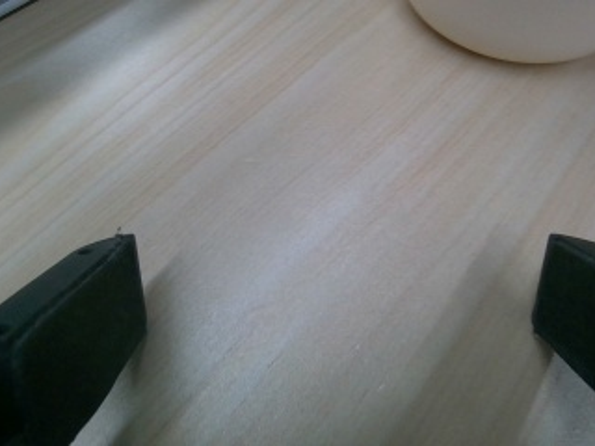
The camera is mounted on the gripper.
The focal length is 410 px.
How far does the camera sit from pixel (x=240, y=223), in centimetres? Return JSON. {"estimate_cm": 11.0}
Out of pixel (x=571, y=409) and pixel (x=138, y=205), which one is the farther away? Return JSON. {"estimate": "pixel (x=138, y=205)"}
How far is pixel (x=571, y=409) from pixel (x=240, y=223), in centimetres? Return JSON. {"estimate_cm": 9.0}
